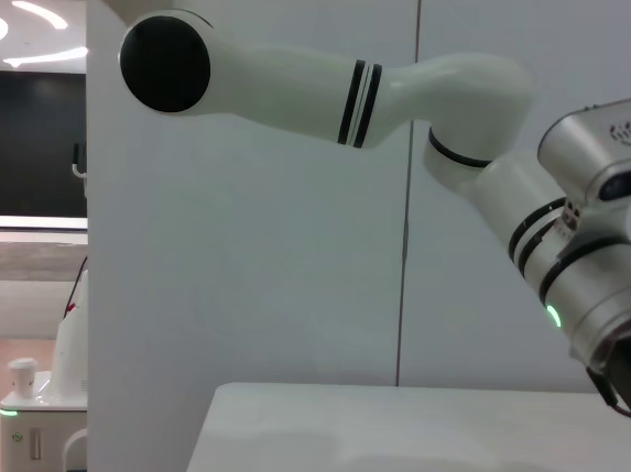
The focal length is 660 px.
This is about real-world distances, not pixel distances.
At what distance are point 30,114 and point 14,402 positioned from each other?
2.336 m

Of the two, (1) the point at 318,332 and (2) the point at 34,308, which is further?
(2) the point at 34,308

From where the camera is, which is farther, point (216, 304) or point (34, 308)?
point (34, 308)

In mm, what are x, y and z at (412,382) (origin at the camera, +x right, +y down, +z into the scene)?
(119, 181, 824)

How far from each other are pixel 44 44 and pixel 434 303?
12.081 ft

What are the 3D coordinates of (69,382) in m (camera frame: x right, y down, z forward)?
(-0.685, 0.409, 1.868)

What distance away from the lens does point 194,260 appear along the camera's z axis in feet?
2.606

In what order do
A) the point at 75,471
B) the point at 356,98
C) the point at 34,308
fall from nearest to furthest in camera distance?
1. the point at 356,98
2. the point at 75,471
3. the point at 34,308

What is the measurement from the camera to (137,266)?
79.4cm

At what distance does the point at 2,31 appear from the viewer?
3831 mm

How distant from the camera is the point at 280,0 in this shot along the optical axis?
75.1cm

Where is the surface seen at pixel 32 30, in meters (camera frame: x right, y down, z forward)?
(-1.615, -1.176, 3.836)

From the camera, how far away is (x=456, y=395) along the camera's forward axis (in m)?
0.791

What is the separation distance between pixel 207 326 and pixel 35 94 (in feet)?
11.163

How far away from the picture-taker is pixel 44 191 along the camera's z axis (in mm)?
3805

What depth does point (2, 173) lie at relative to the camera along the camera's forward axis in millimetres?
3792

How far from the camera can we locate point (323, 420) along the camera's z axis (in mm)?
701

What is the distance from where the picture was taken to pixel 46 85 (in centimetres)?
375.0

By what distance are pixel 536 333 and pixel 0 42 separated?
3.872 m

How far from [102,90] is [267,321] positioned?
1.079ft

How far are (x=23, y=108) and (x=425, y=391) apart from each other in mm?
3569

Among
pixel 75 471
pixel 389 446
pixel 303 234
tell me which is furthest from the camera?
pixel 75 471

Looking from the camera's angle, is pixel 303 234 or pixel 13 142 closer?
pixel 303 234
